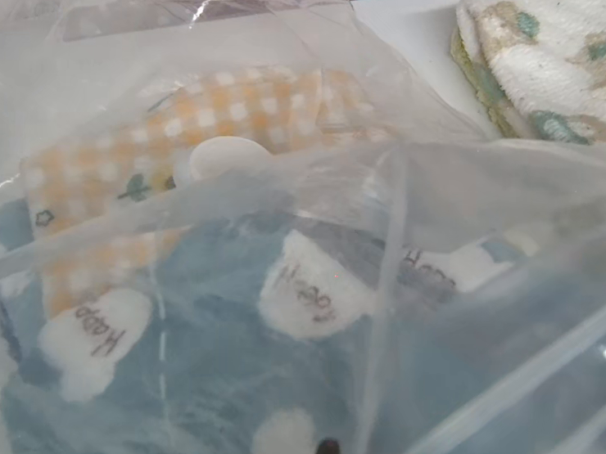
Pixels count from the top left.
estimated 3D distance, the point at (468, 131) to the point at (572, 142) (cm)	9.4
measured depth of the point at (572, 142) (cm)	36.3
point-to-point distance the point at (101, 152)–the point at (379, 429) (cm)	26.3
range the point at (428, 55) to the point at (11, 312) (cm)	38.2
